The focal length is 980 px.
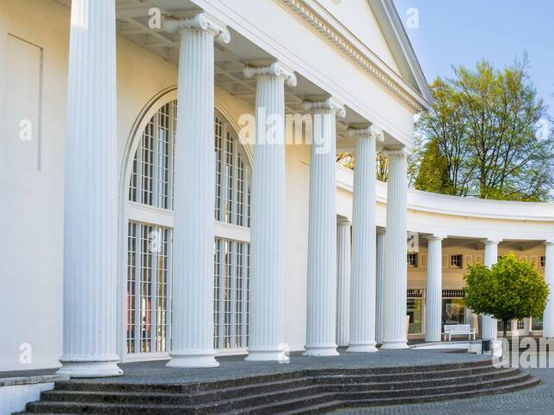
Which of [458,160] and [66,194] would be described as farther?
[458,160]

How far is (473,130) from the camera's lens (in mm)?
50928

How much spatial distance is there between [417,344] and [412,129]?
353 inches

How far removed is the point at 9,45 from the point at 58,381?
5.93m

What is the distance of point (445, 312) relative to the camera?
4948 cm

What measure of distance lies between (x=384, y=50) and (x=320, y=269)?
7.98 meters

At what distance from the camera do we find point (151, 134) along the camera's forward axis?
70.5ft

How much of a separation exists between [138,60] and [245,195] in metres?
6.48

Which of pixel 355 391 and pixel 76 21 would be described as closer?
pixel 76 21

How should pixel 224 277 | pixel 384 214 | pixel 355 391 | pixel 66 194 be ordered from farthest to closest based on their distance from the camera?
pixel 384 214
pixel 224 277
pixel 355 391
pixel 66 194

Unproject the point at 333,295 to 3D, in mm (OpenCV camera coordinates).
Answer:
(1371, 2129, 23821)

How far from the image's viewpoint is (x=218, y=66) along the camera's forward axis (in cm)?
2255

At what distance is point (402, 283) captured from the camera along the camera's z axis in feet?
94.3

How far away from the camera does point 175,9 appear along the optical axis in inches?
673

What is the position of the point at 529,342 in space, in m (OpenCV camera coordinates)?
(9.66, 5.16, 37.49)

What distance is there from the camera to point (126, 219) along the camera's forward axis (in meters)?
19.9

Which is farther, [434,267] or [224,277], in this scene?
[434,267]

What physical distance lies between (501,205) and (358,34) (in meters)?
19.6

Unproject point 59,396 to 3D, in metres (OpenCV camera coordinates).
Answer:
(-2.92, 2.54, 13.27)

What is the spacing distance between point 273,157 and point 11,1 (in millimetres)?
6281

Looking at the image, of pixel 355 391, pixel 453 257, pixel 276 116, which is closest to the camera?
pixel 355 391

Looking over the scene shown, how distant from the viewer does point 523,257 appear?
4872 cm

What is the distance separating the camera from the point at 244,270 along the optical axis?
2592 cm
